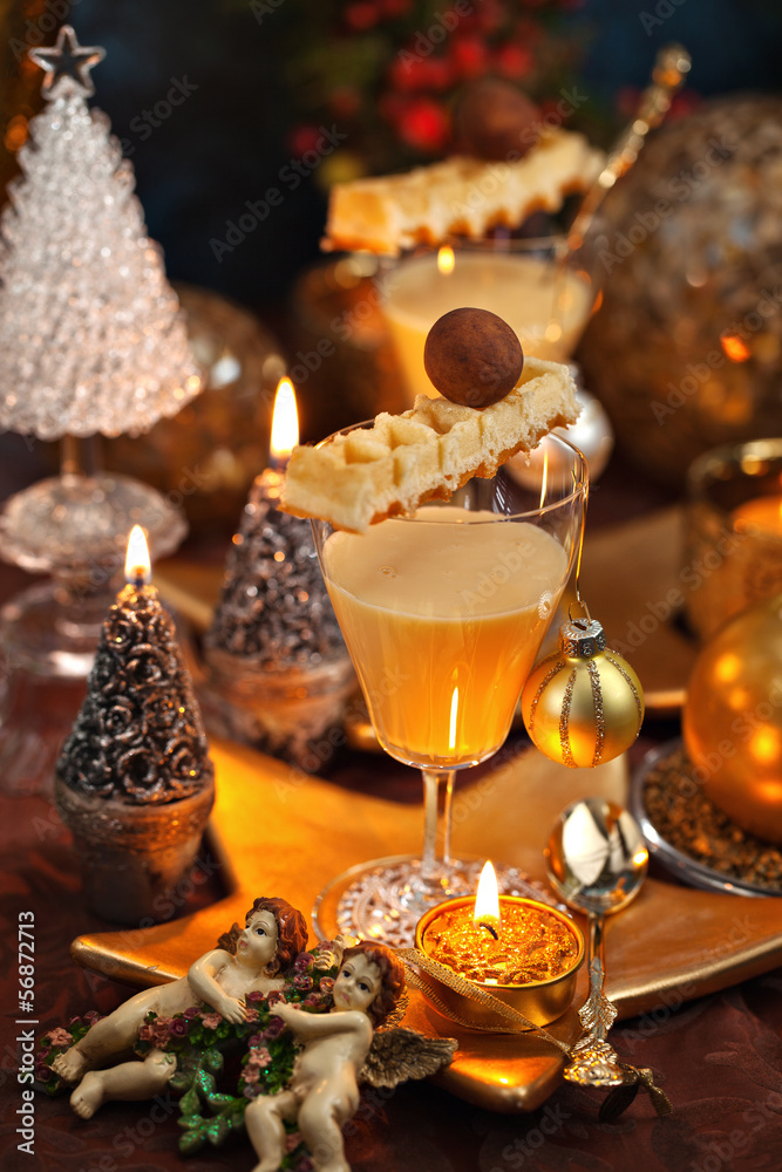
A gripper closing on the ornate silver cone candle at (136, 763) needs an opening of about 3.6 cm.
For the waffle piece at (426, 451), the width is 2.0 cm.
The estimate for the length of the ornate silver cone candle at (136, 763) is 9.5 cm.
The actual length of the waffle piece at (426, 451) is close to 6.8 cm.
